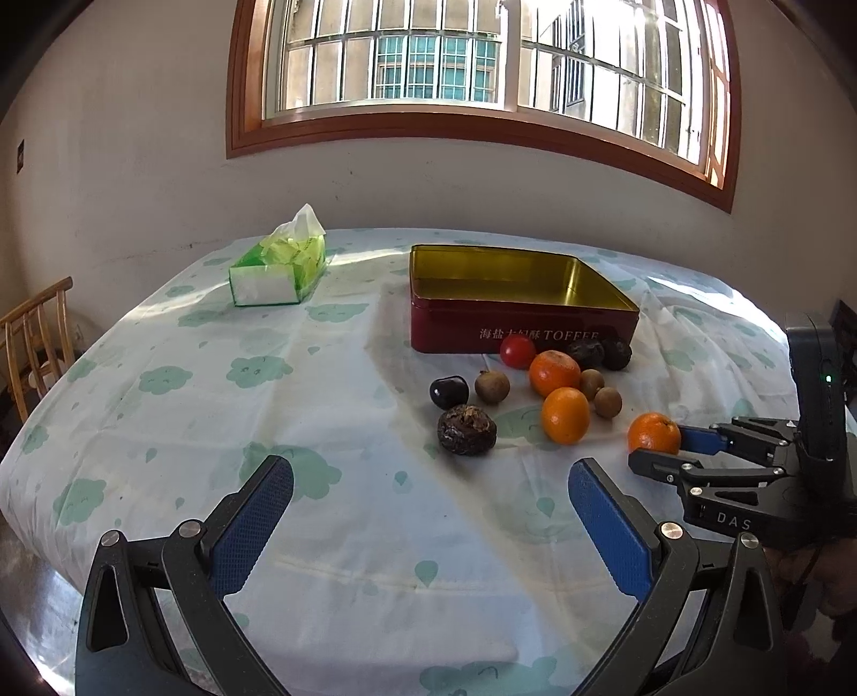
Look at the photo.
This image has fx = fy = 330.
> With a close-up lens at one fixed working distance, which of the dark wrinkled fruit @ x=465, y=429 or the green tissue pack would take more scanning to image completely?
Options: the dark wrinkled fruit | the green tissue pack
the green tissue pack
> If the dark wrinkled fruit @ x=465, y=429 and the green tissue pack were each laid flat in a case, which would need the longer case, the green tissue pack or the dark wrinkled fruit @ x=465, y=429?
Options: the green tissue pack | the dark wrinkled fruit
the green tissue pack
> Which has less clearance from the photo's bottom edge, the dark wrinkled fruit @ x=465, y=429 or the green tissue pack?
Options: the green tissue pack | the dark wrinkled fruit
the dark wrinkled fruit
> For someone behind the camera facing the same way, is the green tissue pack on their right-hand side?
Options: no | yes
no
> If the aim is to nudge the green tissue pack so it ends up further from the shiny black fruit @ x=617, y=351, should the gripper contact the green tissue pack on its left or right side from the camera's perspective?
Options: left | right
right
> Which side edge of the image, left or right, would the shiny black fruit @ x=617, y=351 reach first if pushed sideways along the shortest route out?
Options: right | left
right
